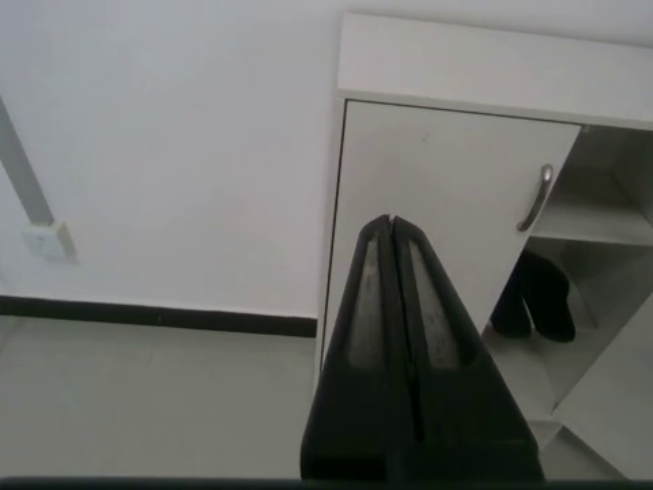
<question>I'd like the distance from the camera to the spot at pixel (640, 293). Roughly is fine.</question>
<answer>0.62 m</answer>
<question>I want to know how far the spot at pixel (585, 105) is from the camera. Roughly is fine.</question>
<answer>0.41 m</answer>
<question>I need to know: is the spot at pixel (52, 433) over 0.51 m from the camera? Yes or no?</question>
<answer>Yes</answer>
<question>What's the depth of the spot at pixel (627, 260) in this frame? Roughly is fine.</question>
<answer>0.65 m</answer>
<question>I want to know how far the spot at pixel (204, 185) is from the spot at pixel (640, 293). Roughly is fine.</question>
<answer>0.72 m</answer>
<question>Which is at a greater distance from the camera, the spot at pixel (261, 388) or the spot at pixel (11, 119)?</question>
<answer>The spot at pixel (261, 388)</answer>
